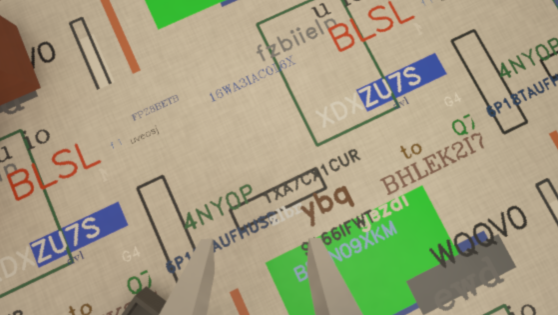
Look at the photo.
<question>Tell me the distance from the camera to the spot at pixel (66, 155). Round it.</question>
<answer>The camera is 0.23 m from the spot at pixel (66, 155).</answer>
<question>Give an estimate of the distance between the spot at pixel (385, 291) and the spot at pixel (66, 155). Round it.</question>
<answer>Straight line: 0.25 m.</answer>
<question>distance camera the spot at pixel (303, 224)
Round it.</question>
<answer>The camera is 0.23 m from the spot at pixel (303, 224).</answer>
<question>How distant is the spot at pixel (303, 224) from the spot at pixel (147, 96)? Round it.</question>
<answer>approx 0.15 m</answer>
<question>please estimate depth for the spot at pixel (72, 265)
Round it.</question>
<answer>0.22 m.</answer>
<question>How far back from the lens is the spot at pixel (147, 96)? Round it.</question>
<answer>0.23 m from the camera.</answer>
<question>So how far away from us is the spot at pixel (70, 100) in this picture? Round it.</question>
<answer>Close to 0.23 m.</answer>
